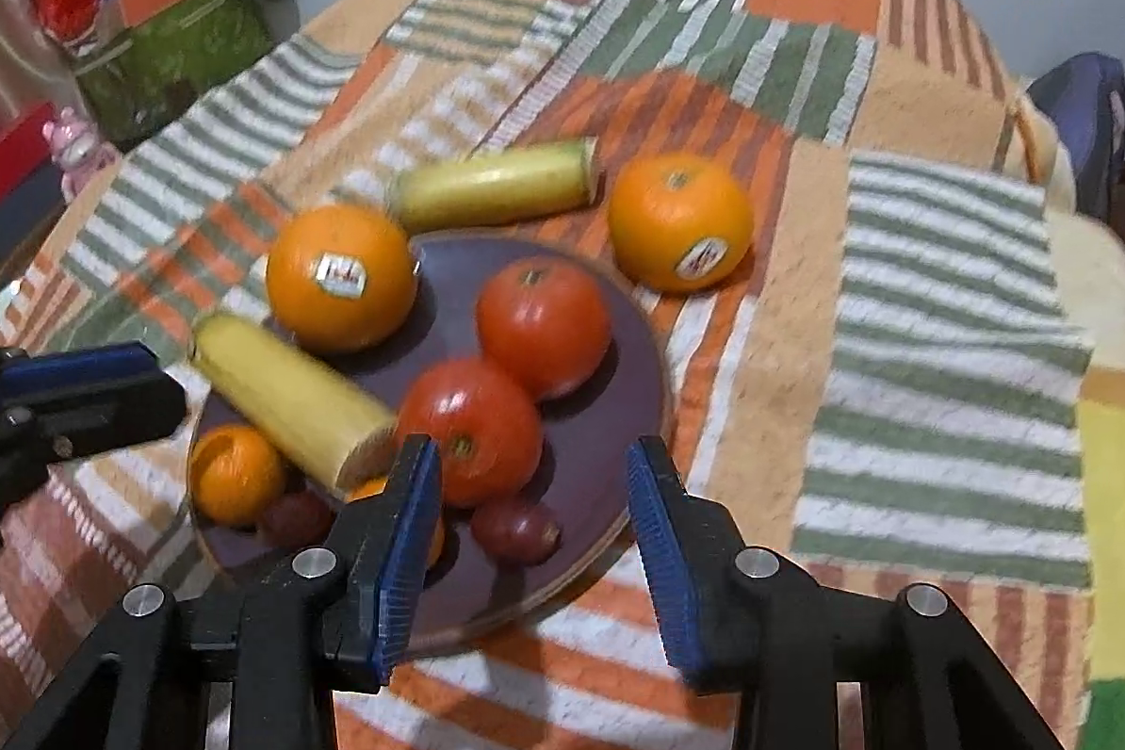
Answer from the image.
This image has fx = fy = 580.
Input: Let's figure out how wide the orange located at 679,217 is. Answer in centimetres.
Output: ~6.0 centimetres.
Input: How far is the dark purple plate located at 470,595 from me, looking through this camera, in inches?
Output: ~6.1 inches.
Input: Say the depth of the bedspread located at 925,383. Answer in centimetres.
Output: ~18.1 centimetres.
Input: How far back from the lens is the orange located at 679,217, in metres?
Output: ~0.222 metres.
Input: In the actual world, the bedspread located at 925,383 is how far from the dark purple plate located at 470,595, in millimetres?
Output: ~176 millimetres.
